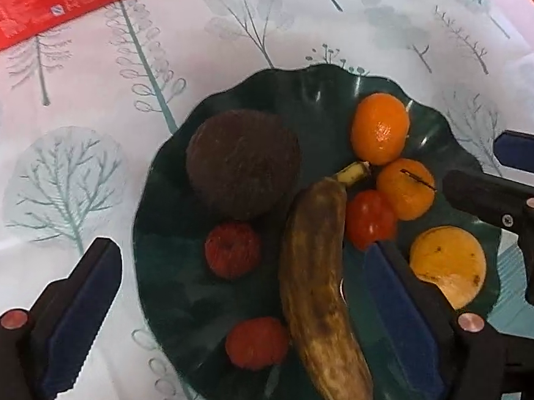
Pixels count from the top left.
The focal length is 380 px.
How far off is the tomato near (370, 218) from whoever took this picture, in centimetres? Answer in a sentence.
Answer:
The distance from the camera to the tomato near (370, 218) is 20.7 centimetres.
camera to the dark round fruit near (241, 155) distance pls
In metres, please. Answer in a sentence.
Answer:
The range from the camera to the dark round fruit near (241, 155) is 0.193 metres.
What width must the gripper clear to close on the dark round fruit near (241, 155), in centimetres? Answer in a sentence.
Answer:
The breadth of the dark round fruit near (241, 155) is about 6.1 centimetres.
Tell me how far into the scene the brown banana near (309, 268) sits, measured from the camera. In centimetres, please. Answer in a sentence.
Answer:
Relative to the camera, the brown banana near (309, 268) sits at a depth of 18.6 centimetres.
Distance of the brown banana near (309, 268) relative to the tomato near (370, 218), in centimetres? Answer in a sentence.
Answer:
The distance from the tomato near (370, 218) to the brown banana near (309, 268) is 5.0 centimetres.
